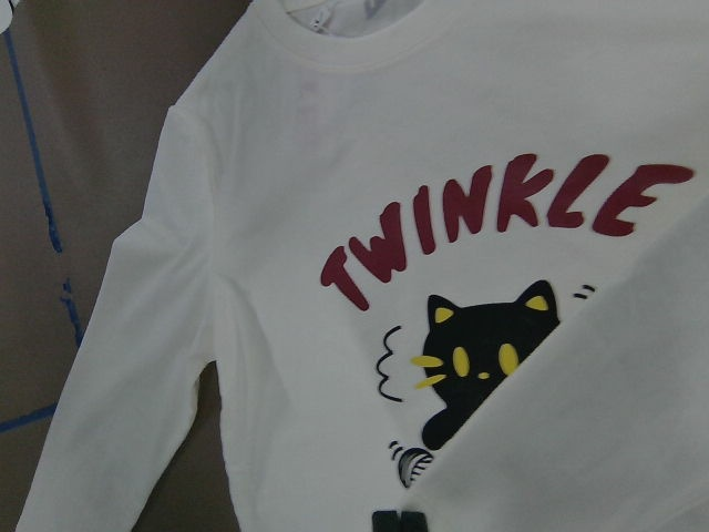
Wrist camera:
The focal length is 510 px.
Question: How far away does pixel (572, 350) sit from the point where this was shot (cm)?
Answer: 20.0 cm

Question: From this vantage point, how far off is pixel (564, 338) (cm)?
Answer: 20.0 cm

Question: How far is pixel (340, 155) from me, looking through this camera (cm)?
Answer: 37.5 cm

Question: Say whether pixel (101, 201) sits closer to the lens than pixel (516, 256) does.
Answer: nope

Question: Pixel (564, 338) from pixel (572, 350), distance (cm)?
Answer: 0.6 cm

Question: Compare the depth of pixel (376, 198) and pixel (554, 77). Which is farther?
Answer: pixel (376, 198)

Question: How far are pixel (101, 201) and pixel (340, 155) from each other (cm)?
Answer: 25.2 cm

